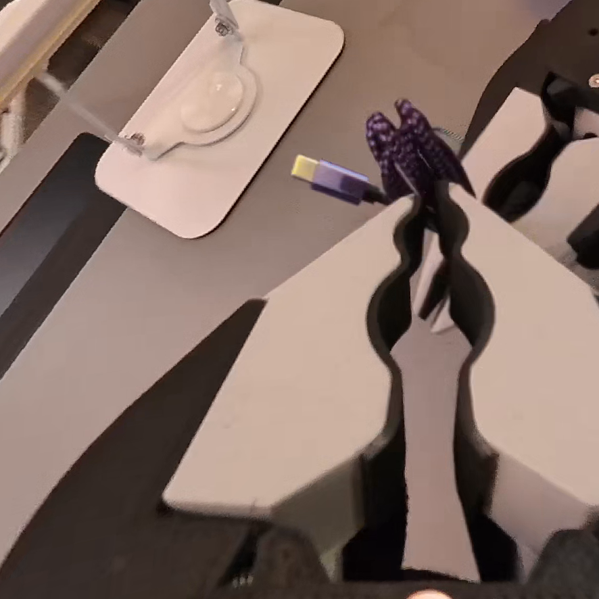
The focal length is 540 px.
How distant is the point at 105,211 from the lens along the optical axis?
534 millimetres

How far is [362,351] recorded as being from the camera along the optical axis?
0.279 ft

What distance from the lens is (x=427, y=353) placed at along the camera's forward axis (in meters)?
0.340

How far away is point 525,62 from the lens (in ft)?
0.666

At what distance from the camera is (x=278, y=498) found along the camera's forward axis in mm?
69

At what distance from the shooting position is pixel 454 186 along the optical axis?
0.400ft

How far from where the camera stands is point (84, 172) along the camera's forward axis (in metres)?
0.566

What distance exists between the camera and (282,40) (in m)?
0.494
